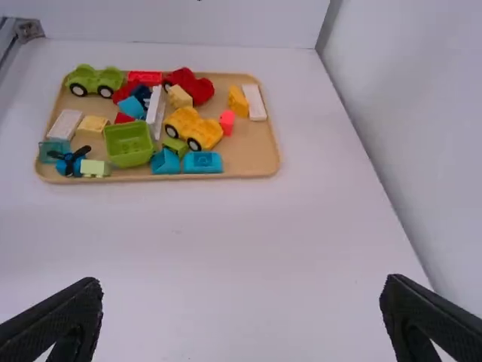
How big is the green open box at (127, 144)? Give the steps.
Physical span ≈ 7.3 cm
Endpoints: (107, 149), (153, 139)
Span in pixels = √((153 − 107)² + (149 − 139)²) = 47 px
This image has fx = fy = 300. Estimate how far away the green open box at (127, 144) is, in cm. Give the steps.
Depth = focal length × physical span ÷ span in pixels = 300 × 7.3 ÷ 47 = 46.6 cm
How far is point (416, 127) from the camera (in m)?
0.47
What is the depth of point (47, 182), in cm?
43.4
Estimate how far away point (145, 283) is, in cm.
36.9
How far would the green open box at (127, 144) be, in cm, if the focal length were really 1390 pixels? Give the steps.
Depth = focal length × physical span ÷ span in pixels = 1390 × 7.3 ÷ 47 = 215.9 cm
